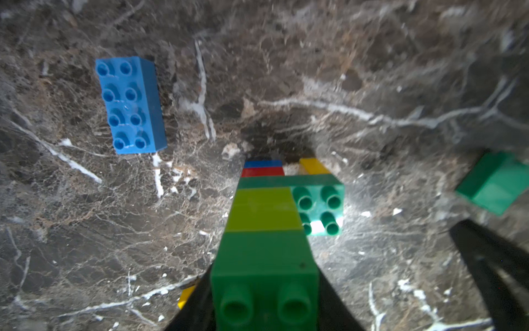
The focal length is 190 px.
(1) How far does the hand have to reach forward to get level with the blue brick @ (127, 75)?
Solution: I'd say 75 mm.
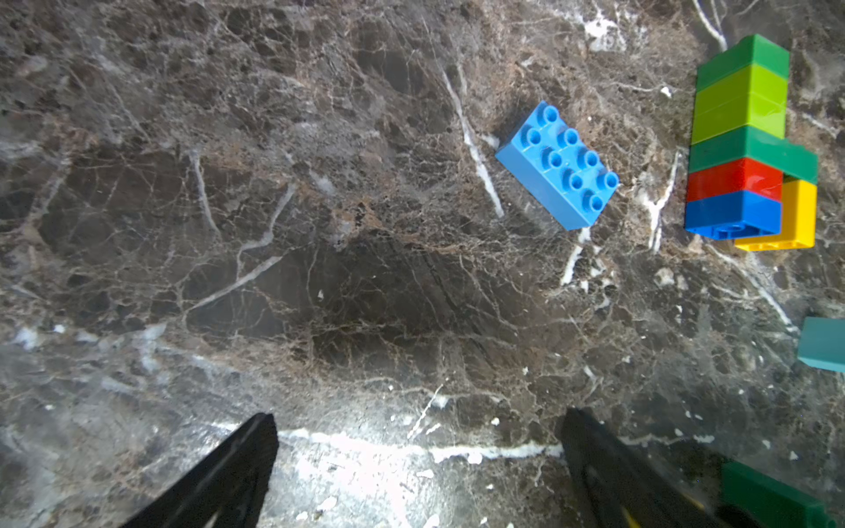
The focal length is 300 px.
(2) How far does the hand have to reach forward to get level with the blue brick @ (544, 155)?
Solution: I'd say 102 mm.
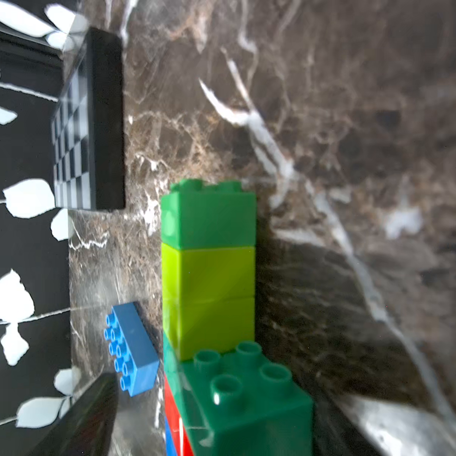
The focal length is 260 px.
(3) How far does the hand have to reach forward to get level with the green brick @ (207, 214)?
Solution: I'd say 20 mm.
